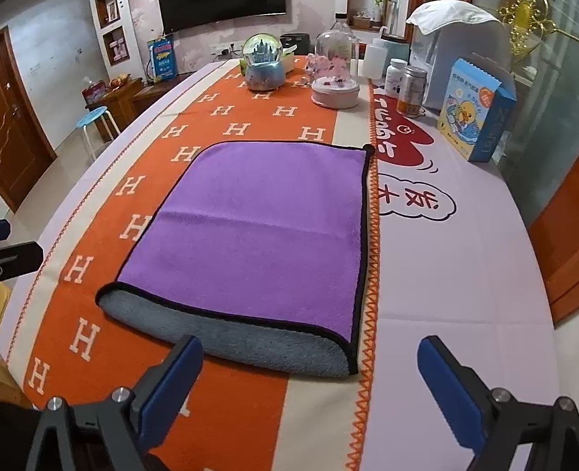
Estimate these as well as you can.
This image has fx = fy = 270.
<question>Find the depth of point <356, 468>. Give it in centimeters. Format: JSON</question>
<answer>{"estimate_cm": 16.0}</answer>
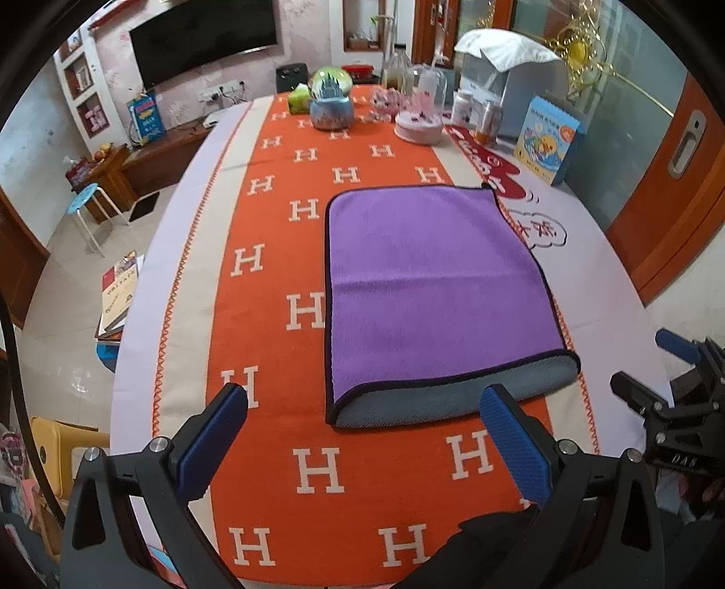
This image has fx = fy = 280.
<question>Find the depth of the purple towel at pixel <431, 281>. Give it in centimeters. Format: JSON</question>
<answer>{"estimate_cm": 33.0}</answer>
